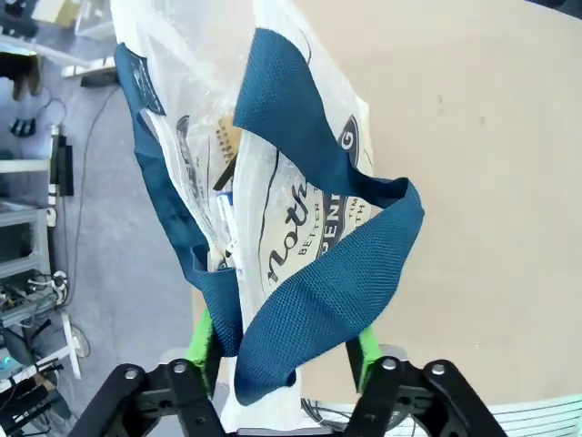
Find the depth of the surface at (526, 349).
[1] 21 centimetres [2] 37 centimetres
2
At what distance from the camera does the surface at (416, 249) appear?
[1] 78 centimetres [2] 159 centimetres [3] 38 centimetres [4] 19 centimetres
3
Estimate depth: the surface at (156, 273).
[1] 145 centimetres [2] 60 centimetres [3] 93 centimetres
1
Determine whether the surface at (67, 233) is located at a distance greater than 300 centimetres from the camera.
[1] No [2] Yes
1
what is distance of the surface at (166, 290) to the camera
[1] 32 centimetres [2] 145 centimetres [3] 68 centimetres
2
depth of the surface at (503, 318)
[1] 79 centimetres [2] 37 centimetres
2
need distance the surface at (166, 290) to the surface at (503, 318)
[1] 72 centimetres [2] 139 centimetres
2
